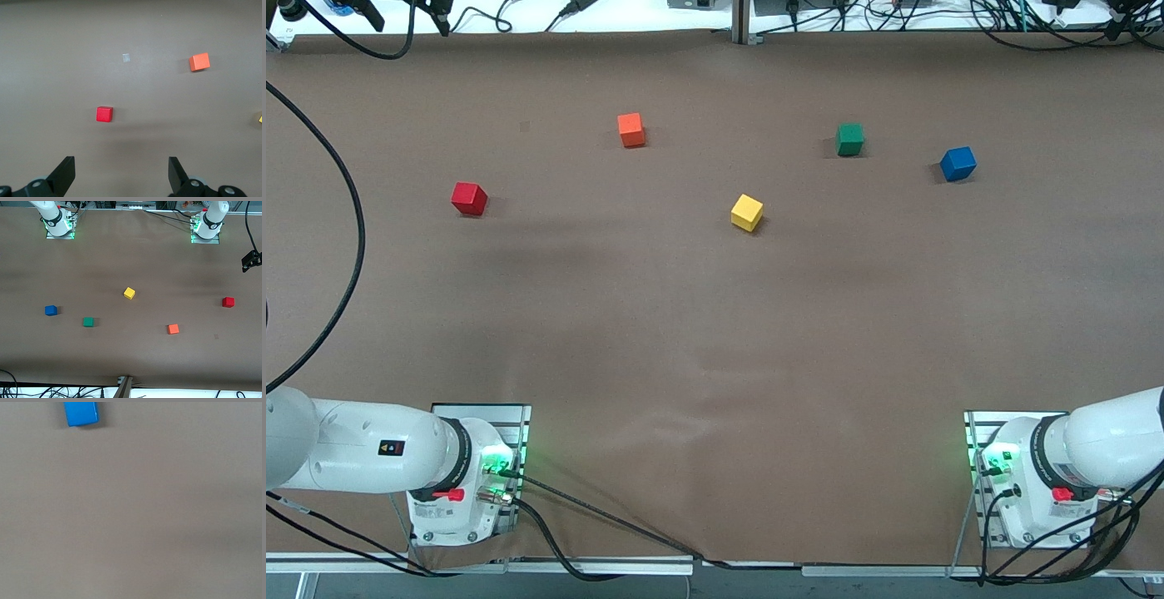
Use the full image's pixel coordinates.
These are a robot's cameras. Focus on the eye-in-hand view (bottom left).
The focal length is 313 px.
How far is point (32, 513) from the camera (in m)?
0.619
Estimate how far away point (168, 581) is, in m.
0.664
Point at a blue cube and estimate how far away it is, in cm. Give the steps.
Position in the image: (81, 408)
Endpoints: (64, 411), (99, 406)
Apparent size = √((99 − 64)² + (411 − 406)²) = 35 px
Physical size ≈ 5.7 cm
Depth = focal length × physical size ÷ apparent size = 313 × 5.7 ÷ 35 = 51.0 cm
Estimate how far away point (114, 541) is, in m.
0.635
